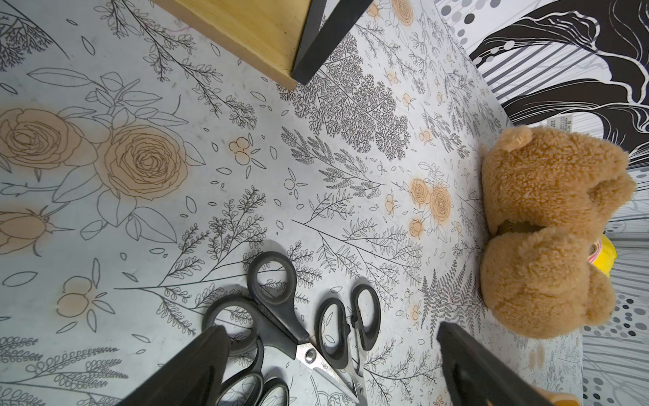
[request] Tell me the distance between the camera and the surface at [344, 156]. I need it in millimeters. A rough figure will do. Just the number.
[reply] 204
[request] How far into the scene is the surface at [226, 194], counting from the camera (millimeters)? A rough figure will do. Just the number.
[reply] 148
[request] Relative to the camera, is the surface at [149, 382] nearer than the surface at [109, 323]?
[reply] Yes
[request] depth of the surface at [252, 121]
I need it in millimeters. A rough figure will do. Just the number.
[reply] 161
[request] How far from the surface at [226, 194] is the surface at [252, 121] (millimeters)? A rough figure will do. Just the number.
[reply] 52
